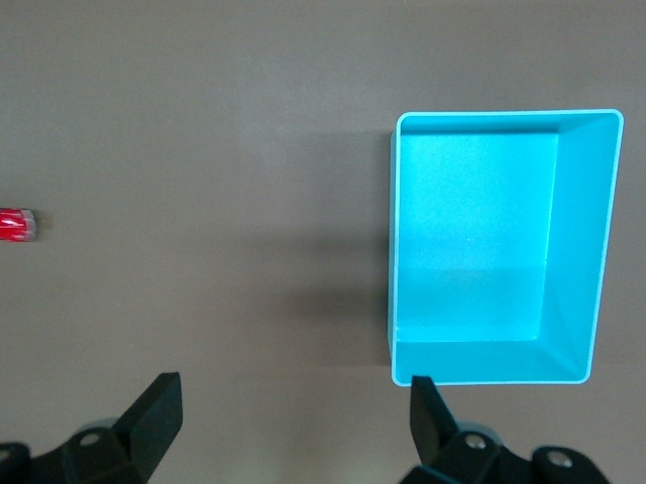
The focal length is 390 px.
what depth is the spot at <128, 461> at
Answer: The camera is 107mm from the spot at <128, 461>.
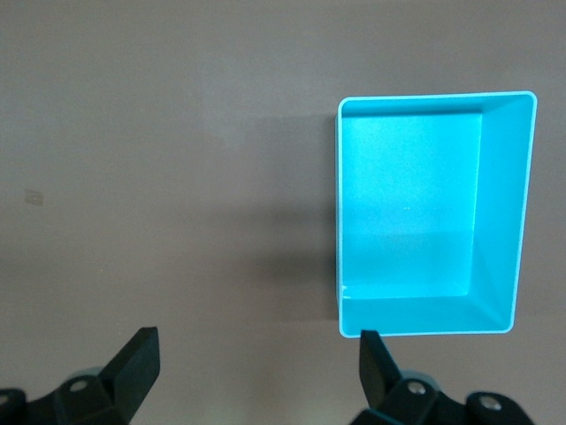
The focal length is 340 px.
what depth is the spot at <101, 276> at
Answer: The camera is 565mm from the spot at <101, 276>.
